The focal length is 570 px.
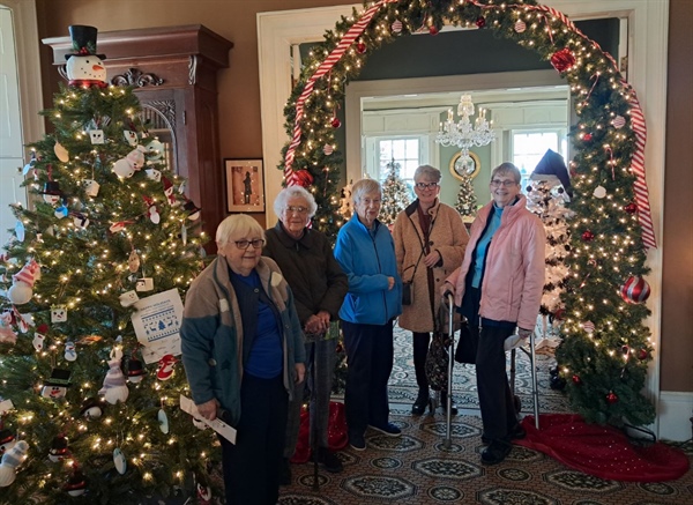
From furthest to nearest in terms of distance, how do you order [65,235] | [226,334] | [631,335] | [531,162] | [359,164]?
[531,162], [359,164], [631,335], [65,235], [226,334]

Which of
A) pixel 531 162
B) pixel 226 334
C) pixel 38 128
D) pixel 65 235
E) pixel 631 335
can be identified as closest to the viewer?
pixel 226 334

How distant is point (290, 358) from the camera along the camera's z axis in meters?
2.26

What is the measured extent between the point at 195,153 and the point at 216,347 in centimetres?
202

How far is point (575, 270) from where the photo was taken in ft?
11.1

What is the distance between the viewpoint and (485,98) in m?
11.2

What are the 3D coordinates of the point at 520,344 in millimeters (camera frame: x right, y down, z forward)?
(1035, 550, 3422)

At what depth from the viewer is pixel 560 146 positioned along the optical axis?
36.9 ft

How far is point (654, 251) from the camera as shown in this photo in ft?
11.1

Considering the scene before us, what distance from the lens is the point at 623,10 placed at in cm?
338

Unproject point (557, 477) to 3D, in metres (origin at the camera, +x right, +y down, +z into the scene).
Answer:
(1.09, 1.16, 2.97)

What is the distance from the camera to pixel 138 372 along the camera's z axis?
240 cm

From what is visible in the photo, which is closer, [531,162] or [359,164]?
[359,164]

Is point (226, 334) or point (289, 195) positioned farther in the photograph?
point (289, 195)

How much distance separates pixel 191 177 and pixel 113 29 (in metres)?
1.24

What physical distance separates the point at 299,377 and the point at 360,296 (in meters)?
0.87

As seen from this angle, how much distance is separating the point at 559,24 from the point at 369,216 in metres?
1.51

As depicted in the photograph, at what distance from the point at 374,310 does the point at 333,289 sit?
0.45 m

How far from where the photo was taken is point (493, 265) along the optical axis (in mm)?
2967

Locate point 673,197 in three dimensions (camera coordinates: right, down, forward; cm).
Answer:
(193, -33, 339)

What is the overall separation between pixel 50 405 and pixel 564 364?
2.75 m

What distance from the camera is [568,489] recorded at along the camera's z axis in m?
2.85

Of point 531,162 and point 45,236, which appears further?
point 531,162
